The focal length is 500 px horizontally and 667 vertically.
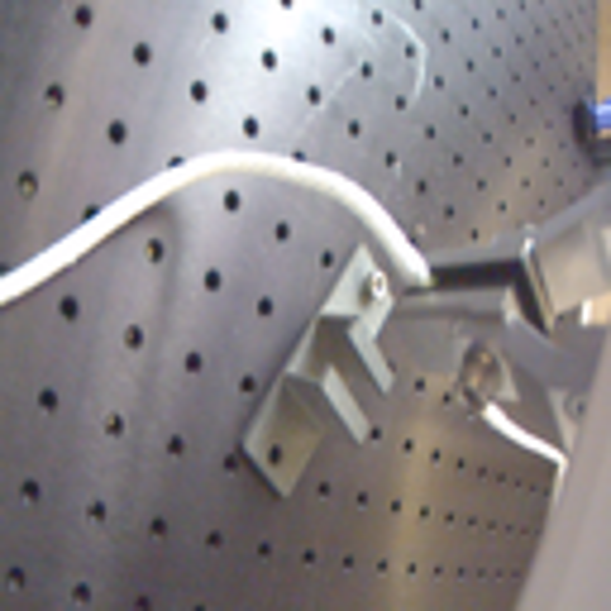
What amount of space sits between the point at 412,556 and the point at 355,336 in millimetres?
122

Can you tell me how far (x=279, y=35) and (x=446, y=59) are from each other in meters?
0.113

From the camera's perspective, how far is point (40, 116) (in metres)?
0.147

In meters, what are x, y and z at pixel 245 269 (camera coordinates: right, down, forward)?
(-0.025, -0.012, 0.196)

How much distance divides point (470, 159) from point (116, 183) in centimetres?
20.0

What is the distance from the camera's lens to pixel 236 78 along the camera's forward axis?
190 millimetres

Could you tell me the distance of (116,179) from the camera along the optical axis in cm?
16.4

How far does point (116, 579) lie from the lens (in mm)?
167

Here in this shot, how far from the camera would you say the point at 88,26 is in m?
0.157

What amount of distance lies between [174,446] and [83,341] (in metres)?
0.051

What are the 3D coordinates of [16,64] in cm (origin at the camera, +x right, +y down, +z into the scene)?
(-9.8, -6.1, 14.1)

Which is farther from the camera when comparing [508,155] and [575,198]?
[575,198]

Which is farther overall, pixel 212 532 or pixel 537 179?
pixel 537 179

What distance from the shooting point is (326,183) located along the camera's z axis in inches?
5.98

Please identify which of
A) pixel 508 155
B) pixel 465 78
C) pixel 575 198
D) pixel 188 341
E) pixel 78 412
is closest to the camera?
pixel 78 412

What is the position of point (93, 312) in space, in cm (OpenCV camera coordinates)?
(-7.4, 0.1, 16.1)

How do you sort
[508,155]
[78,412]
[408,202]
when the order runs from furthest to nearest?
[508,155], [408,202], [78,412]

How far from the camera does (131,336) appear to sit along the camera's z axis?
18.4cm

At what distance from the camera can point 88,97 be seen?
0.157 metres

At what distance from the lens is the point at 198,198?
0.599 feet

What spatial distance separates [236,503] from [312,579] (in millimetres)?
53

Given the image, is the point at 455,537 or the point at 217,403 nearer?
the point at 217,403

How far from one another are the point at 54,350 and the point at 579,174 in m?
0.392
